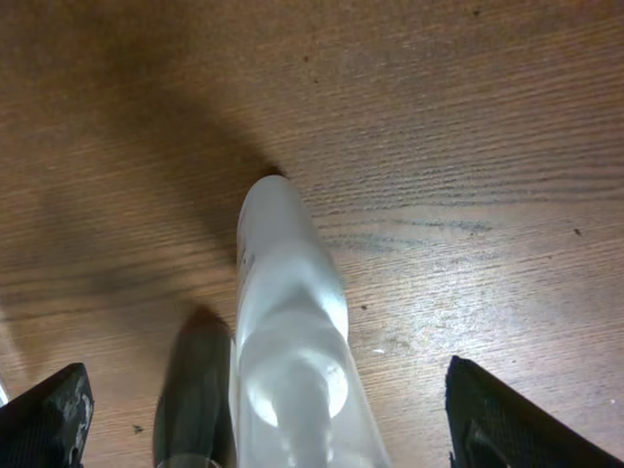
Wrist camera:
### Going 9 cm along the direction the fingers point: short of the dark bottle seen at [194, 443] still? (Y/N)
N

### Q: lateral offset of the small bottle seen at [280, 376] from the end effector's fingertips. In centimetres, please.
right: 0.7

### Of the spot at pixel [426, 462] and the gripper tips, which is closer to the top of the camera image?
the gripper tips

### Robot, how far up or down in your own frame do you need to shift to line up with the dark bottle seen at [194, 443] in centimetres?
down: 6.5

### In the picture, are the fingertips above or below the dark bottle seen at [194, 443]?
above

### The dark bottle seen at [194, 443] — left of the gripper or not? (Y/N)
Y

